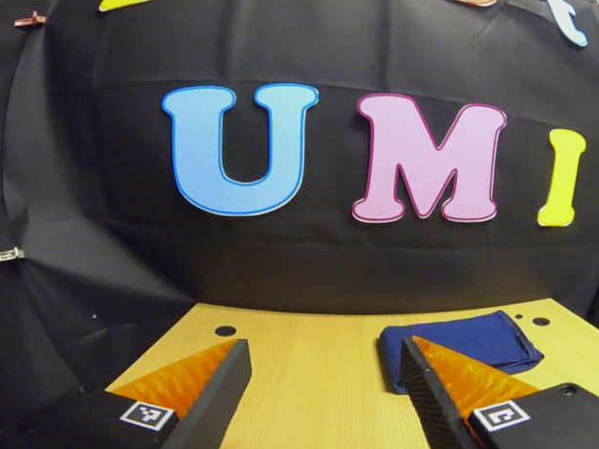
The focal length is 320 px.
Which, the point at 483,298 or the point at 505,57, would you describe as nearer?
the point at 505,57

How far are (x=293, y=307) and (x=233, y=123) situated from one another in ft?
1.849

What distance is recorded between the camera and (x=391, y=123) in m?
0.636

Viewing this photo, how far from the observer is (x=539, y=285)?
754 mm

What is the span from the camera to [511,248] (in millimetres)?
712

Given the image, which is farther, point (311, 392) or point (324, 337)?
point (324, 337)

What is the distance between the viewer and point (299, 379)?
21.59 inches

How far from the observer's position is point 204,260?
2.596 ft

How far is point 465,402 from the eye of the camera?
0.261ft

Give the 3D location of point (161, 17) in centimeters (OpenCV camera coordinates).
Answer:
(-37.2, -58.2, 56.3)

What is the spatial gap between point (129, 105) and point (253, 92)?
326 mm

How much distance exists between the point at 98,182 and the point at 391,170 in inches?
30.24

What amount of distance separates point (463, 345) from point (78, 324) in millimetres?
1014

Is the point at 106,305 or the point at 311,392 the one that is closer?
the point at 311,392

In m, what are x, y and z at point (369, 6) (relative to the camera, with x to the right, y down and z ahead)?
(0.154, -0.592, 0.552)

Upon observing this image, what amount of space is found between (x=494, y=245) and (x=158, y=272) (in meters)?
0.929

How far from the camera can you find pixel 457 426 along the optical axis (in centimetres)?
6.6

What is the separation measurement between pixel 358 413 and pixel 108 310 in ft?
2.439

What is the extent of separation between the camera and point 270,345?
0.673m

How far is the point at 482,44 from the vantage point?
550 millimetres

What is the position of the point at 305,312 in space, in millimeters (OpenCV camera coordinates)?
(14, 277, 826)
